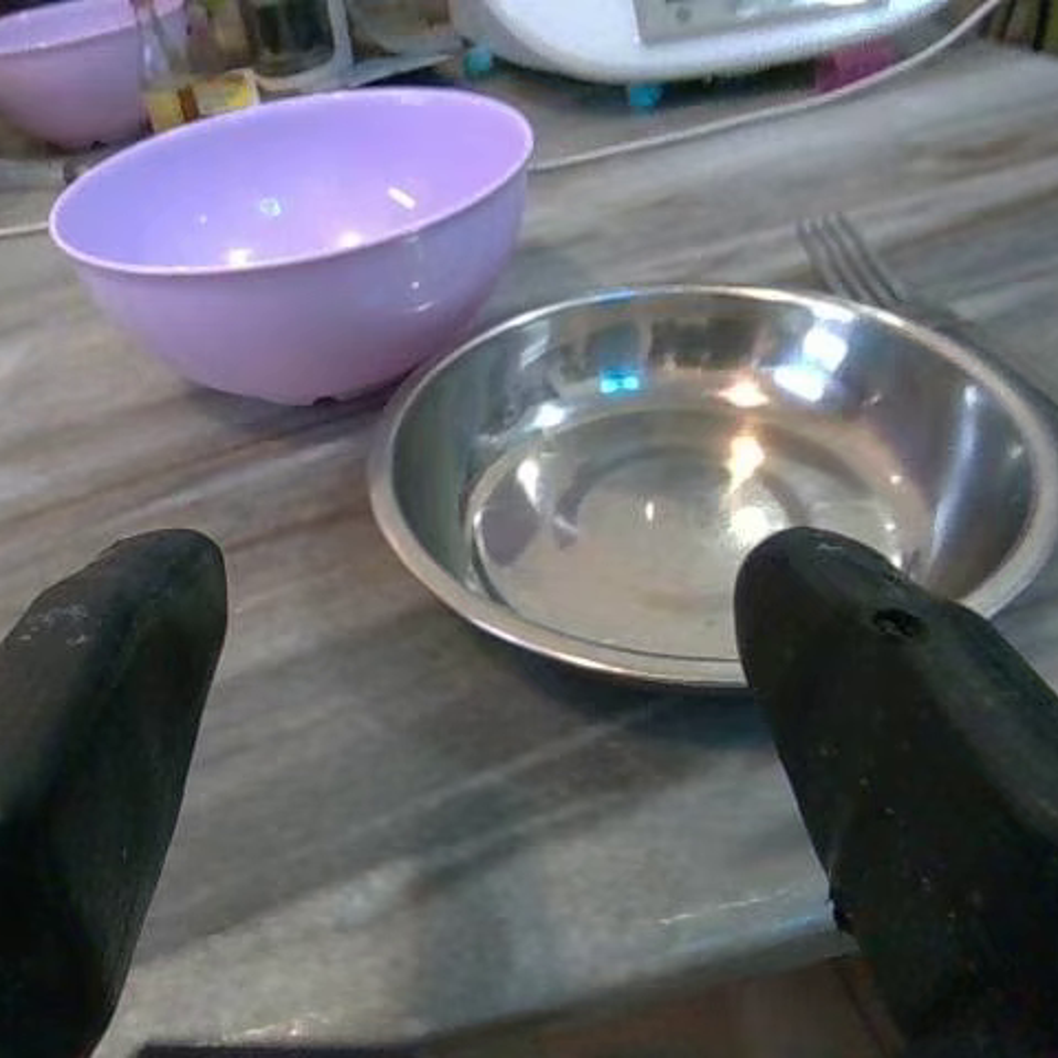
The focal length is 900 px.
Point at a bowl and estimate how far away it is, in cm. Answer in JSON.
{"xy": [292, 234], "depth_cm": 31.1}
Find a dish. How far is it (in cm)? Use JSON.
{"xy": [715, 474], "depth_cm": 22.2}
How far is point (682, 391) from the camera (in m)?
0.24
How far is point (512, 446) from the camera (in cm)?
23.1
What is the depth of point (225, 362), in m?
0.24
